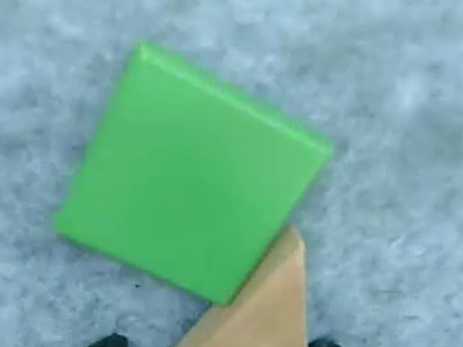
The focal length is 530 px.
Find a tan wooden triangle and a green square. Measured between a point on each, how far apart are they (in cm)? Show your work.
Tan wooden triangle: at (246, 342), depth ≈ 10.5 cm
Green square: at (196, 171), depth ≈ 8.8 cm
Gap in the image plane ≈ 3.3 cm
Depth gap = 10.5 - 8.8 = 1.7 cm
Distance = √(gap in the image plane² + depth gap²) = √(3.3² + 1.7²) = 3.7 cm
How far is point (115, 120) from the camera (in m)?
0.084
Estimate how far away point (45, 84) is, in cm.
9.1
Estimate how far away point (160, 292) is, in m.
0.111
